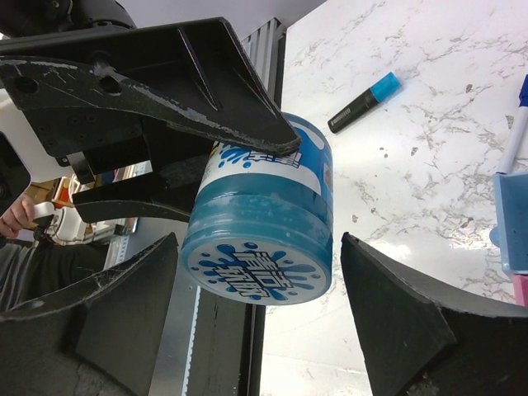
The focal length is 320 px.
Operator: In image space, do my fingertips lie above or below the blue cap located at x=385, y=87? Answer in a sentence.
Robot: The fingertips appear below the blue cap located at x=385, y=87 in the photo.
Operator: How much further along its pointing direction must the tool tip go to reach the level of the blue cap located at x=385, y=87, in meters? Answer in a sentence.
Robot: Depth-wise, along the approach, the blue cap located at x=385, y=87 lies in front of the fingers by 0.293 meters.
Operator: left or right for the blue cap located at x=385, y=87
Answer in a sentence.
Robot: From the hand's current position, the blue cap located at x=385, y=87 is to the right.
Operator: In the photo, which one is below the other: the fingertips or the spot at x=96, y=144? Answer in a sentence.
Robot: In the photo, the fingertips are below the spot at x=96, y=144.
